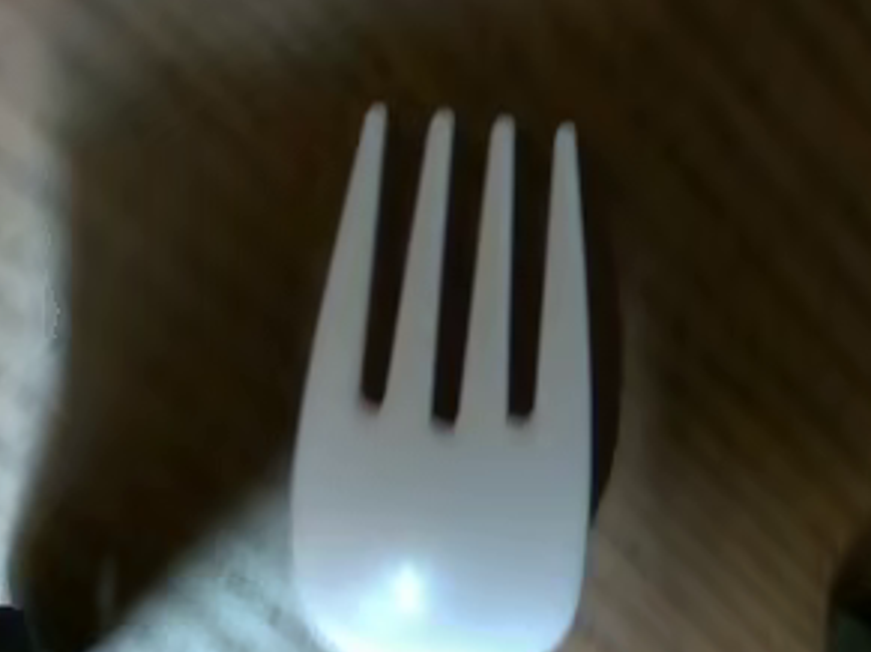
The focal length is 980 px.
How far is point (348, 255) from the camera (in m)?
0.08
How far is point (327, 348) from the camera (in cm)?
8.1
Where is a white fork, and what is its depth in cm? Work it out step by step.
Pixel: (438, 521)
Opposite edges: (294, 468), (587, 483)
Size in the image = √((587 - 294)² + (483 - 468)²) = 293 px
Physical size ≈ 2.5 cm
Distance = focal length × physical size / size in the image = 980 × 2.5 / 293 = 8.4 cm
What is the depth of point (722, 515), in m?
0.09
